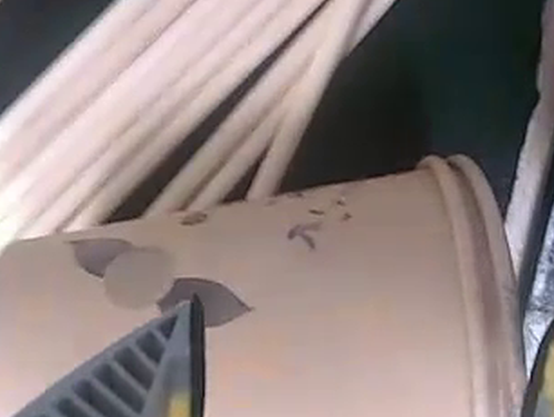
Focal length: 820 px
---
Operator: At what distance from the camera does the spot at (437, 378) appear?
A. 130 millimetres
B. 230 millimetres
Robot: A.
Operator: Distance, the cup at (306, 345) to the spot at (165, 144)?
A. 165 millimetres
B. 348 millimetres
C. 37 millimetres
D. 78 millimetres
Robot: D.
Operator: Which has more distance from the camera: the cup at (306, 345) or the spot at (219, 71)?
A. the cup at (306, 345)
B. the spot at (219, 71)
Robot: B.
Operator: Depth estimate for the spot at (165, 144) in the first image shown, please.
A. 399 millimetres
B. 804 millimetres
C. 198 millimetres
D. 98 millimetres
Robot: C.
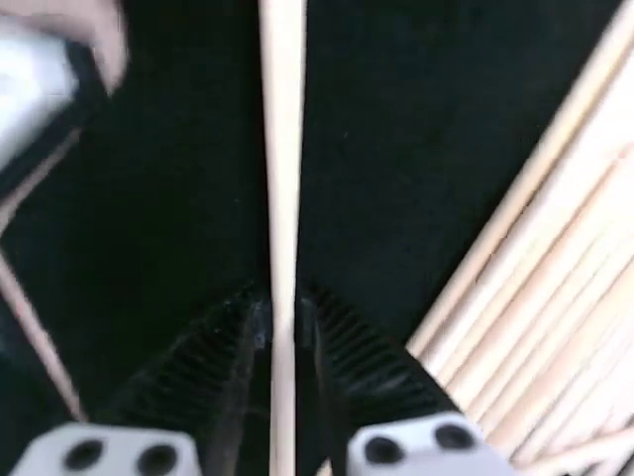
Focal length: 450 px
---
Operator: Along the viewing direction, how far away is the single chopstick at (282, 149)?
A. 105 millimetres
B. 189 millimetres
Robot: A.
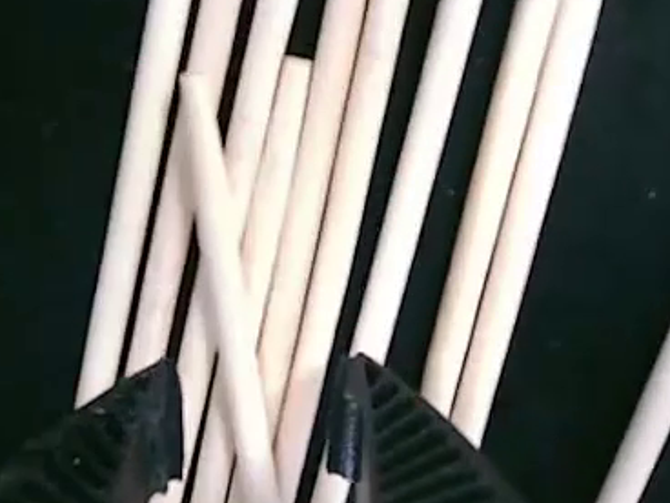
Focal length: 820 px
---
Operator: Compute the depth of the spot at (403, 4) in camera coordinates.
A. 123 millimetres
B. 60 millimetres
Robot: A.
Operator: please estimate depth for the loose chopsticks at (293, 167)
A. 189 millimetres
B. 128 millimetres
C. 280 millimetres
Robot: B.
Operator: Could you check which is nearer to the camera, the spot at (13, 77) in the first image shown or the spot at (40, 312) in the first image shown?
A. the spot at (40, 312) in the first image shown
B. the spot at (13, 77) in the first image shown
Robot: A.
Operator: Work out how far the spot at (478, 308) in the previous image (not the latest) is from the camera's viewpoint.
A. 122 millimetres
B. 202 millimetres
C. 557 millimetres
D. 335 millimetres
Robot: A.
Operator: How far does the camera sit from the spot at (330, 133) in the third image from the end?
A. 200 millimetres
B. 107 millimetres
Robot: A.
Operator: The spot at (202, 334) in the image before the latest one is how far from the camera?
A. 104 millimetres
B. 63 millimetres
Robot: A.
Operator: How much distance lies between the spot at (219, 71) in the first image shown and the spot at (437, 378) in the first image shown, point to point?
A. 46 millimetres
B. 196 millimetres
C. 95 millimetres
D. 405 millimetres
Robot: C.
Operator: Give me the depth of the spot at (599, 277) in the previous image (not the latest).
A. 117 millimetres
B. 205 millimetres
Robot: A.
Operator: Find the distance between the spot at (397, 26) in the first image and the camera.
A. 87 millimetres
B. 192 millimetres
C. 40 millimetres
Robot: B.
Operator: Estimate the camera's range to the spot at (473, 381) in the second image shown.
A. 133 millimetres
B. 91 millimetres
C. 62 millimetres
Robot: A.
